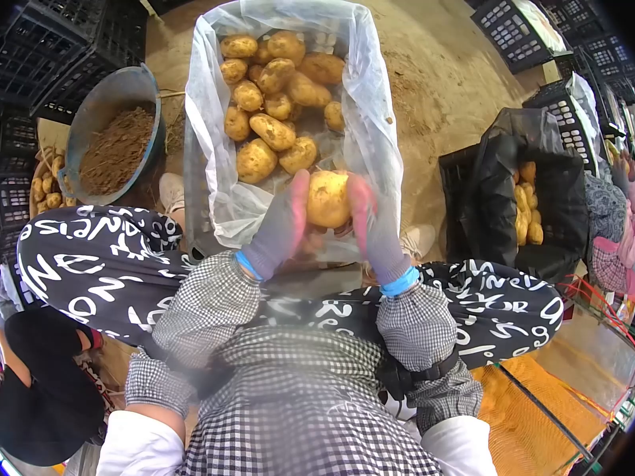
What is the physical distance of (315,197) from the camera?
28.9 cm

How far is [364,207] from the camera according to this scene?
28.6 centimetres

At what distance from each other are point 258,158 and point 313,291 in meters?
0.315

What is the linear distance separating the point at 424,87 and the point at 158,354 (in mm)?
926

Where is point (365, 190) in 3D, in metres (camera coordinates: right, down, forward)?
(0.058, -0.057, 0.284)

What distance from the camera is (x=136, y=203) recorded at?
1.931 feet

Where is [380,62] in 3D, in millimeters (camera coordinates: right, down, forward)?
(115, -309, 340)

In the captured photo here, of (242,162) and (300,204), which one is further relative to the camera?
(242,162)

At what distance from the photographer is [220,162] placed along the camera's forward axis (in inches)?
18.32

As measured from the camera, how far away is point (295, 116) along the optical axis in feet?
1.818

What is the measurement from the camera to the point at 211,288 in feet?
0.853

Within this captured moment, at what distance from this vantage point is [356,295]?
1.494 ft

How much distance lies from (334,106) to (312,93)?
0.218ft

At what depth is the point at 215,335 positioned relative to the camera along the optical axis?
271mm

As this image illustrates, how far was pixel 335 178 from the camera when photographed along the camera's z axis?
0.285 metres

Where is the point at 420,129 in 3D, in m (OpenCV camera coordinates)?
(0.311, -0.327, 0.639)

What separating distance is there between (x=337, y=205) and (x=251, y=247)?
4.45 inches

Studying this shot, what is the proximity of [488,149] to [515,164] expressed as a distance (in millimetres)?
74

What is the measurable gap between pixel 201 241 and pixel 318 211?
0.667 ft
